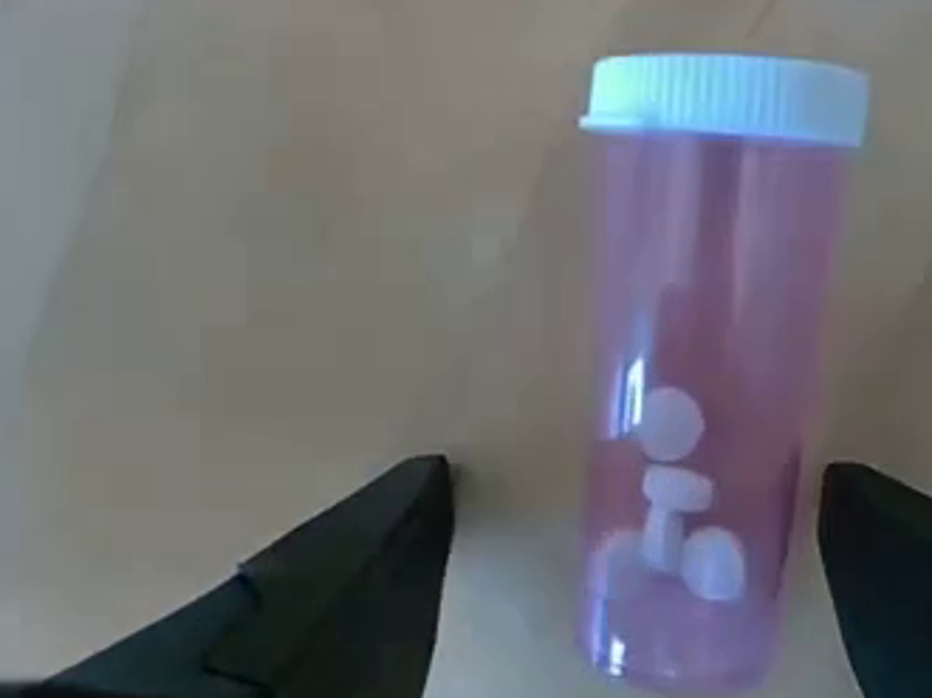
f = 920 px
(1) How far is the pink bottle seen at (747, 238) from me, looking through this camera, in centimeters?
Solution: 10.3 centimeters
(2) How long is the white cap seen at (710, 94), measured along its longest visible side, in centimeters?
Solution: 3.0 centimeters
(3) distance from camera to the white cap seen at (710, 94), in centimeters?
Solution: 9.3 centimeters
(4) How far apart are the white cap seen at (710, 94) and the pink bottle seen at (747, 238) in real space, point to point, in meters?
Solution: 0.018 meters
